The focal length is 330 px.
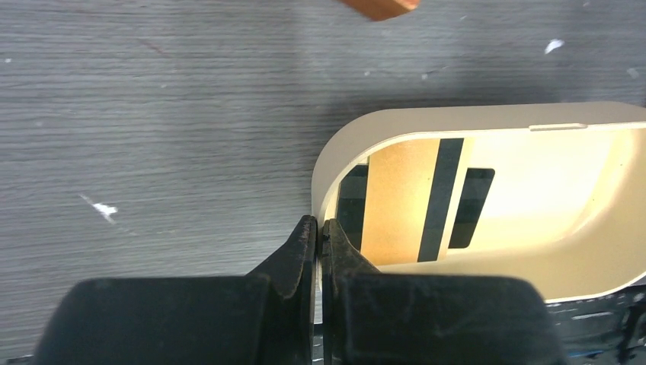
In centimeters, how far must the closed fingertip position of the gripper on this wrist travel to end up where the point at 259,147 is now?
6.4

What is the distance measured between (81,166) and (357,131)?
0.491ft

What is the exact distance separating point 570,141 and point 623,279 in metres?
0.08

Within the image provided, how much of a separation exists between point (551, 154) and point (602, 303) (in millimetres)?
202

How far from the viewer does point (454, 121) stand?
132 mm

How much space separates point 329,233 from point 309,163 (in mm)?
83

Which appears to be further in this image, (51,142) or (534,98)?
(534,98)

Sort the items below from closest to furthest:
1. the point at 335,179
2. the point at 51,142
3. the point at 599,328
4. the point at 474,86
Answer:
the point at 335,179 → the point at 51,142 → the point at 474,86 → the point at 599,328

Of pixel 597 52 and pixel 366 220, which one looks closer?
pixel 366 220

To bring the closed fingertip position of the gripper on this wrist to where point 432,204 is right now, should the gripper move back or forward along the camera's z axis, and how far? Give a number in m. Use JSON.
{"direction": "forward", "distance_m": 0.032}

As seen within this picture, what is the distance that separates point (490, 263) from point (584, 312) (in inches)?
6.53

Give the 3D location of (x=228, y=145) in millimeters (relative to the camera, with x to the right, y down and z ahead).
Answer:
(-53, -22, 185)

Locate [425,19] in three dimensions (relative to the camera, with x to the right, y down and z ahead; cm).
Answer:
(5.6, -9.0, 17.8)

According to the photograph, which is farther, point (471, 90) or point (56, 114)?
point (471, 90)

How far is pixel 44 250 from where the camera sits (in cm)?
18.8

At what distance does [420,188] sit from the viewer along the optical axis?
0.574 feet

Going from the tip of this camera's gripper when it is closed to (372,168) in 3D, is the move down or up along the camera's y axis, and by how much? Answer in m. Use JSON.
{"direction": "up", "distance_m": 0.026}

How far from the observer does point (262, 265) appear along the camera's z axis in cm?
9.0

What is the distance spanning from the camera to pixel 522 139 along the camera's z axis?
0.17 meters

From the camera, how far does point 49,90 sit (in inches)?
6.32

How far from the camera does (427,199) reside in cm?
17.9

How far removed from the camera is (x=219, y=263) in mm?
209

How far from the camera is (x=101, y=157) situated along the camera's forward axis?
6.90 inches

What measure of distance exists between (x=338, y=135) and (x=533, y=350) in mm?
121

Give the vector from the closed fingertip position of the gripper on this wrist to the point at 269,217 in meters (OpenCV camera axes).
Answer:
(-0.031, 0.003, 0.055)

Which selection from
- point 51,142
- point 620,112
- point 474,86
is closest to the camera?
point 620,112

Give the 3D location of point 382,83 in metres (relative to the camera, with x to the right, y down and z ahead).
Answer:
(0.034, -0.058, 0.187)
